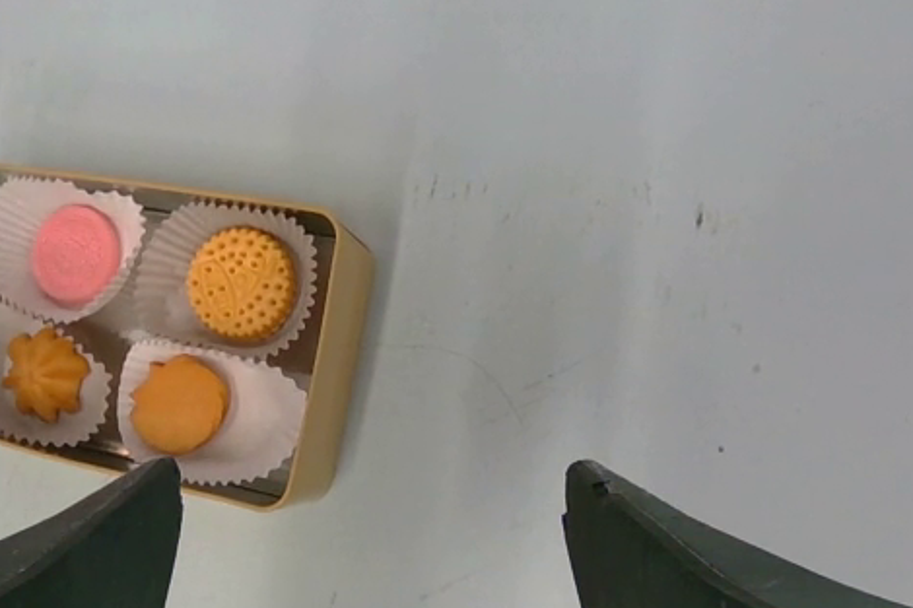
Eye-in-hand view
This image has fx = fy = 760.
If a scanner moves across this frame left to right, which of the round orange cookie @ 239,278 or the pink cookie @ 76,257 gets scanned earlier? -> the pink cookie
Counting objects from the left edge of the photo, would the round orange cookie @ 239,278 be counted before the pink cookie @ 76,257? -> no
